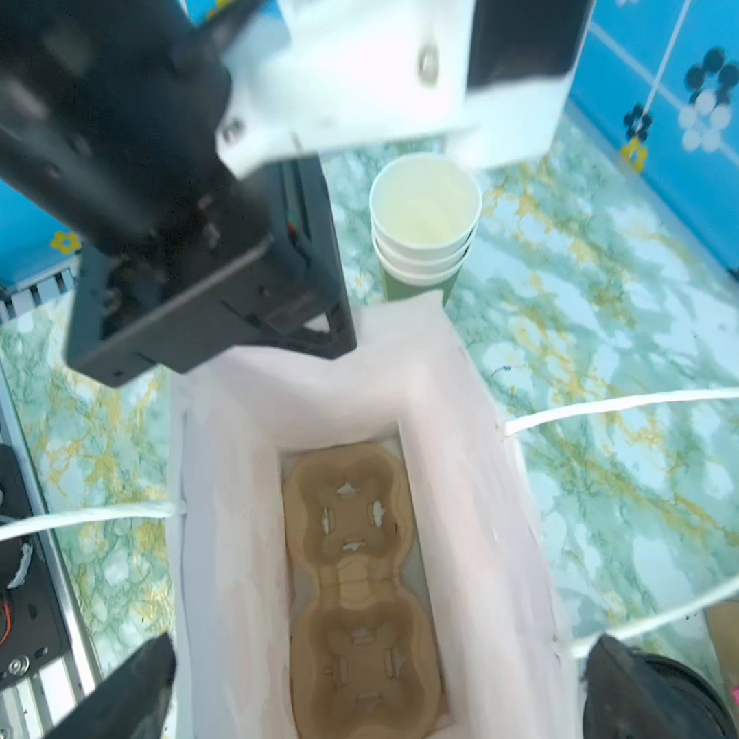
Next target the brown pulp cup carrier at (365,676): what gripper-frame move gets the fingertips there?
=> 0.6 cm left, 25.4 cm down, 16.7 cm forward.
